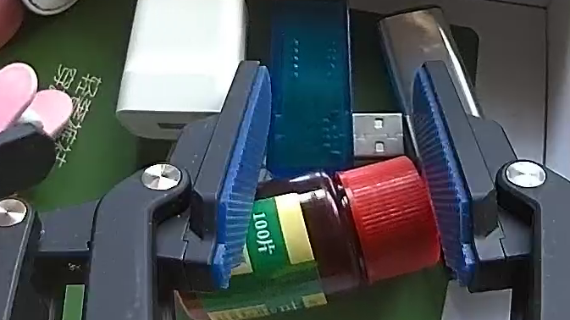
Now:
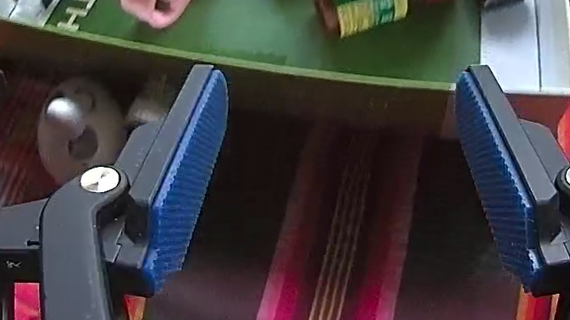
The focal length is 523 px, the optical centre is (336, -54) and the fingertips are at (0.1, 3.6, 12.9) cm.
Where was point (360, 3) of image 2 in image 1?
[243, 307]
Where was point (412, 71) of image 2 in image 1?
out of view
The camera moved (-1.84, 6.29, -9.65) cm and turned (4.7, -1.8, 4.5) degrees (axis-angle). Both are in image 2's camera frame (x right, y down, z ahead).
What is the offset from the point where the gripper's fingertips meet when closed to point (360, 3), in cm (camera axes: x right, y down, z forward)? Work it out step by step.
Match in image 1: (243, 307)
Lens distortion: too large to triangulate
Depth ≈ 17.8 cm
Right of the camera = (x − centre x) × depth / focal length = (360 − 336) × 17.8 / 523 = 0.8 cm
Down from the camera = (y − centre y) × depth / focal length = (3 − (-54)) × 17.8 / 523 = 1.9 cm
From the fingertips = (right, down, depth) − fingertips = (0.8, 1.9, 17.8) − (0.1, 3.6, 12.9) = (0.7, -1.7, 4.9) cm
Between the fingers? no
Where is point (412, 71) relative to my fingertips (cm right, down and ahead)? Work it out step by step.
Match in image 1: out of view, so can't triangulate
Depth ≈ 18.3 cm
Right of the camera ≈ 2.8 cm
Down from the camera ≈ 4.5 cm
From the fingertips = (right, down, depth) − fingertips = (2.8, 4.5, 18.3) − (0.1, 3.6, 12.9) = (2.7, 0.9, 5.4) cm
Between the fingers? no
